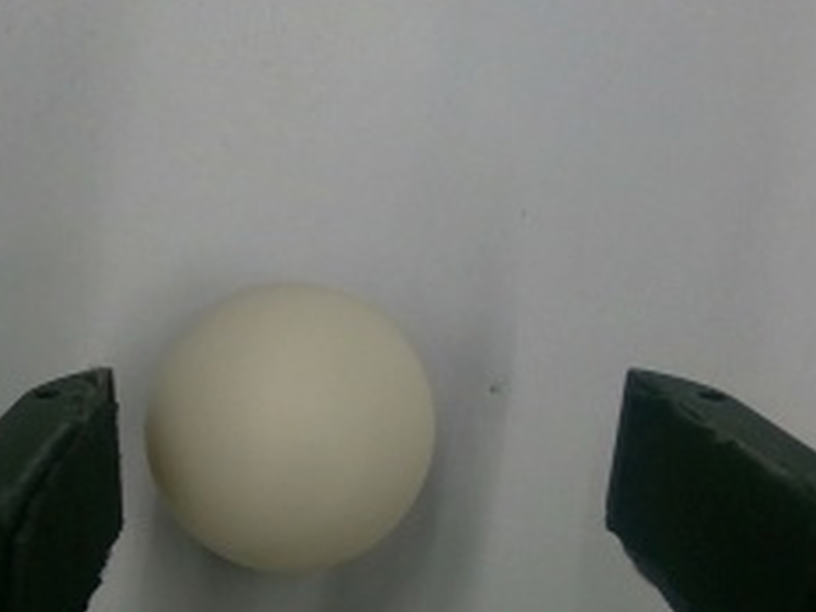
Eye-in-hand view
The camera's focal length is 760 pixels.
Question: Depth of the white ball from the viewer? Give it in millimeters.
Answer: 93 millimetres

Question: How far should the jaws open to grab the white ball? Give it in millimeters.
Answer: 38 millimetres

